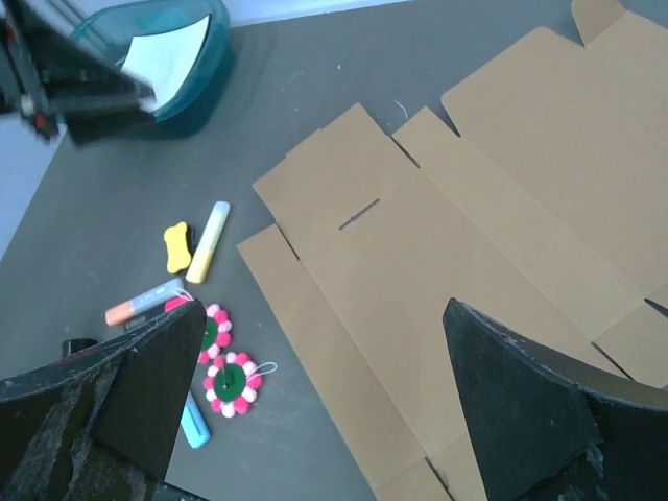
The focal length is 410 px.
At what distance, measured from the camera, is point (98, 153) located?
727mm

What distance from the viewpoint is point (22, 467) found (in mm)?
62

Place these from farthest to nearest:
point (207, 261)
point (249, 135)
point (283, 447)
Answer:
point (249, 135) → point (207, 261) → point (283, 447)

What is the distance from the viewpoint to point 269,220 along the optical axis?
0.54m

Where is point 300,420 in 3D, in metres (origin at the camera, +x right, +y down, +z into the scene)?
(-0.036, 0.175, 0.429)

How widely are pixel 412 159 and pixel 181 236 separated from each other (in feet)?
1.07

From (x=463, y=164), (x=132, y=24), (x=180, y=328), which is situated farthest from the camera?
(x=132, y=24)

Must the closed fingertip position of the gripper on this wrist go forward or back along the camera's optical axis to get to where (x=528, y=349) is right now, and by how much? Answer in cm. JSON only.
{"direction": "back", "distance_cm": 4.9}

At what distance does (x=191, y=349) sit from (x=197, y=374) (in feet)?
1.27

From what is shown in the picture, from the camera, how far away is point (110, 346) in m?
0.10

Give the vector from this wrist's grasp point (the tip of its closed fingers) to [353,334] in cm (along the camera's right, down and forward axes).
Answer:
(2.5, 6.7, 29.4)

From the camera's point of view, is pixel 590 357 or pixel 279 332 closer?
pixel 590 357

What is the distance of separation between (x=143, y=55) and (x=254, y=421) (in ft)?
2.19

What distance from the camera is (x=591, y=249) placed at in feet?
1.29

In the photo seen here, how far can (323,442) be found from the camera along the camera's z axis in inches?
16.29

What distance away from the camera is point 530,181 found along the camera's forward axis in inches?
17.31

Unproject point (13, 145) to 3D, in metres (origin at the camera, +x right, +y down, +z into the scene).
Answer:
(-0.588, -0.199, 0.740)

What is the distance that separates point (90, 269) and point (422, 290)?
0.51m

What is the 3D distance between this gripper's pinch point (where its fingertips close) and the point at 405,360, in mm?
289

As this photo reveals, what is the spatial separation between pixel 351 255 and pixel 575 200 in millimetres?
243

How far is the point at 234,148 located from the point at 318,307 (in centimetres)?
29.4

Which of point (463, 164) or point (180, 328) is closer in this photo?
point (180, 328)

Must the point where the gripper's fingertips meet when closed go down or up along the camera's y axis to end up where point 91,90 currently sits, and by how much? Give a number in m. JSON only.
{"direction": "up", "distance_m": 0.153}

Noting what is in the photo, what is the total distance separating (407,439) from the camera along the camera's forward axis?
1.263ft

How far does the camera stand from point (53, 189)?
28.96 inches

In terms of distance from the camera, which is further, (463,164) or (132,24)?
(132,24)

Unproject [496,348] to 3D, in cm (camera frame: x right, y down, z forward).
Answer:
(4.2, 2.4, 10.5)
